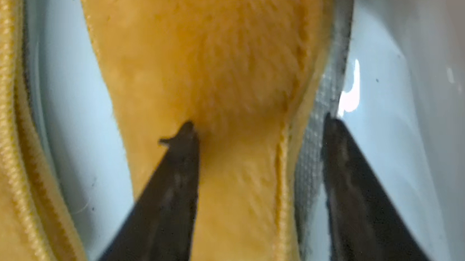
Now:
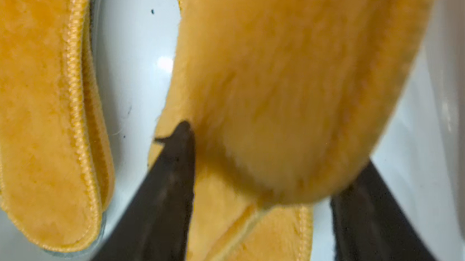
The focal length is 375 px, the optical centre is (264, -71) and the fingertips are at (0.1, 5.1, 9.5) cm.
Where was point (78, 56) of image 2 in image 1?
[13, 144]
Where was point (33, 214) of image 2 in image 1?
out of view
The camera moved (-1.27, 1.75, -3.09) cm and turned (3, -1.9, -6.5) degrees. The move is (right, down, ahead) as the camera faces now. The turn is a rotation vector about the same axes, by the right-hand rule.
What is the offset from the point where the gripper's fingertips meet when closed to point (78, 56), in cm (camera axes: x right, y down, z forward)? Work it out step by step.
Same point in image 1: (13, 144)
Lens distortion: small
With the camera's turn undone = (13, 144) rotated by (-3, 1.9, 6.5) degrees = (0, 136)
Parallax in y = 136 - 56 = 80 px
Pixels from centre = 136 - (-71) = 207 px
Depth = (focal length * move down - pixels from centre * move ahead) / parallax = (375 * 1.75 - 207 * (-3.09)) / 80 = (656.25 - (-639.63)) / 80 = 1295.88 / 80 = 16.2 cm
Right of the camera ~ -8.0 cm
Down from the camera ~ 5.1 cm
Offset = (right, down, depth) - fingertips = (-8.0, 5.1, 16.2) - (0.1, 5.1, 9.5) = (-8.1, 0.0, 6.7) cm
Between the fingers? no
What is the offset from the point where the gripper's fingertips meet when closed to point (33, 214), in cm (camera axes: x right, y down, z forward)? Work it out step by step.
Same point in image 1: out of view, so can't triangulate
Depth by eye ~ 19.3 cm
Right of the camera ~ -11.9 cm
Down from the camera ~ 13.7 cm
Offset = (right, down, depth) - fingertips = (-11.9, 13.7, 19.3) - (0.1, 5.1, 9.5) = (-12.0, 8.6, 9.8) cm
Between the fingers? no
